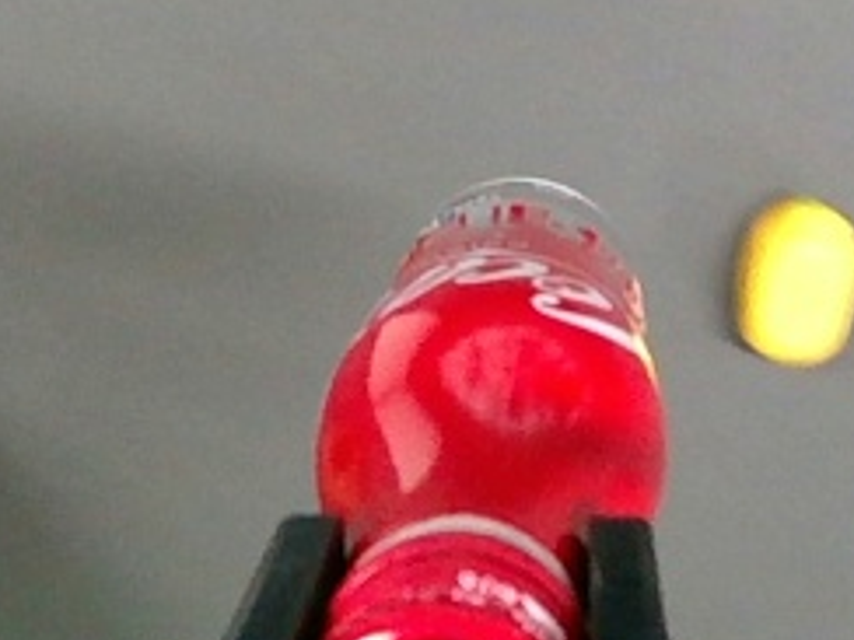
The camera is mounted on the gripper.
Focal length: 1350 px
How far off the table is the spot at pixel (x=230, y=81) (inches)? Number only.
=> 0.0
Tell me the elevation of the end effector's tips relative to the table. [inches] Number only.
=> 20.0
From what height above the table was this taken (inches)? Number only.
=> 25.6
